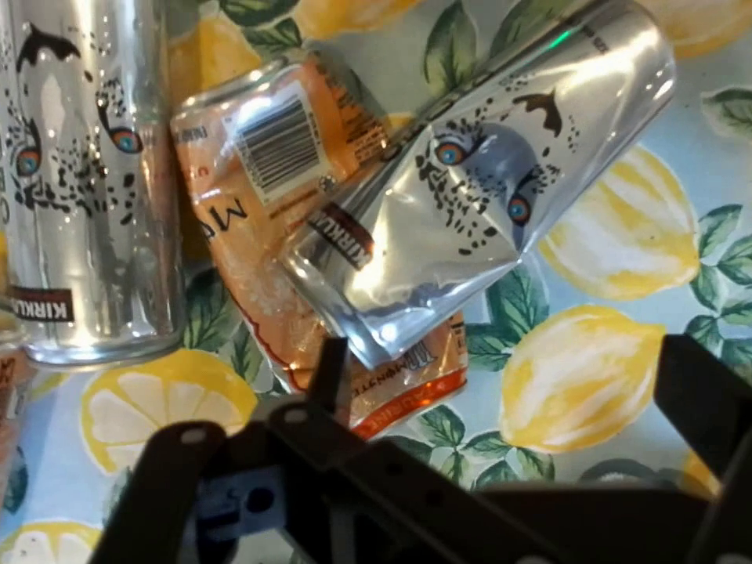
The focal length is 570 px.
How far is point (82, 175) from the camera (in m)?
0.185
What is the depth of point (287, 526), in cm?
11.5
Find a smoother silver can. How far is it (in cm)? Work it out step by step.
Position in the image: (428, 228)
Endpoints: (432, 108), (544, 233)
Span in the image = √((544 - 432)² + (233 - 108)²) = 168 px
Real span ≈ 5.7 cm
Depth = focal length · real span / span in the image = 570 · 5.7 / 168 = 19.3 cm
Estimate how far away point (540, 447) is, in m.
0.274
